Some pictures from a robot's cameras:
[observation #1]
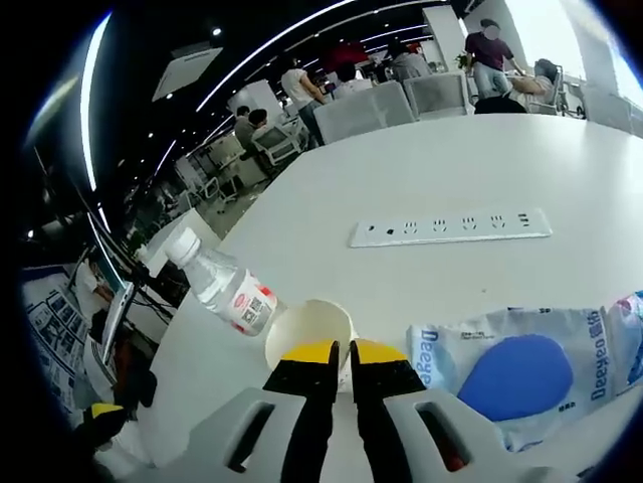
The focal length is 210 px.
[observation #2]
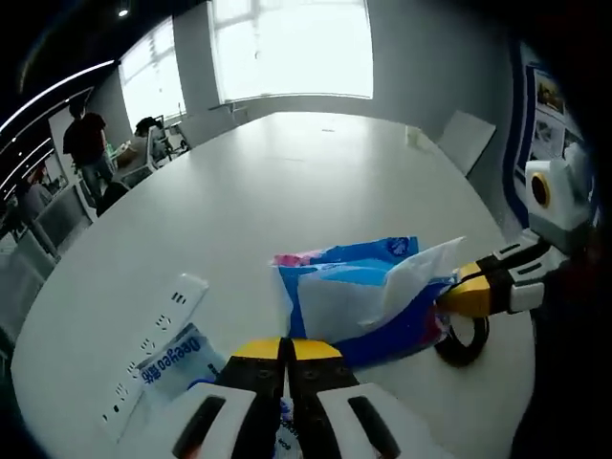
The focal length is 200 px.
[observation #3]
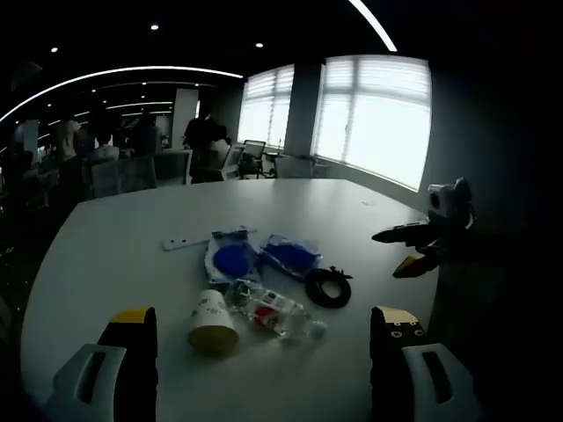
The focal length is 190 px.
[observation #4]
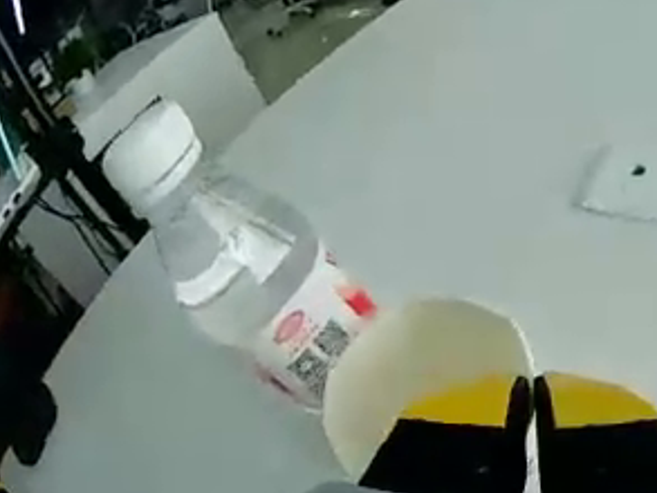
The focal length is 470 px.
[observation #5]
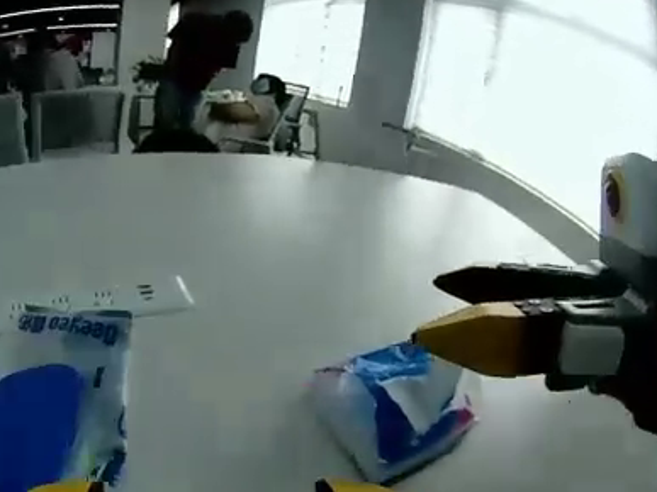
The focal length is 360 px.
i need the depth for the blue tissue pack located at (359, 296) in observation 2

0.102 meters

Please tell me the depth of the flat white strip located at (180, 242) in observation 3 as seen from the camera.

0.461 meters

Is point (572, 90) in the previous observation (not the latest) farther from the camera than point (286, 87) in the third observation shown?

no

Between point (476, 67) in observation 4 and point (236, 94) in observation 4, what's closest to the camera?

point (476, 67) in observation 4

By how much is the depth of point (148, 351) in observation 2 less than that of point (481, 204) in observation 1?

0.079 meters

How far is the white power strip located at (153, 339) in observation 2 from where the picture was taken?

0.204 meters

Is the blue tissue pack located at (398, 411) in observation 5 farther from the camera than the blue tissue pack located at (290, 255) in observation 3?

no

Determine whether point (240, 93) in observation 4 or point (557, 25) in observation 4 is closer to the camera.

point (557, 25) in observation 4

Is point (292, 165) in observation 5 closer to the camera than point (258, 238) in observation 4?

no

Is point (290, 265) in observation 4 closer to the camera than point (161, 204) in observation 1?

yes

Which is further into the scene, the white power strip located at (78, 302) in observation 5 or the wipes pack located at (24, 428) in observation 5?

the white power strip

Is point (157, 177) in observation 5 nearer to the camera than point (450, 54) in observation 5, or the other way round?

point (157, 177) in observation 5

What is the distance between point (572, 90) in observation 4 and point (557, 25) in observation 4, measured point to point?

0.137 meters

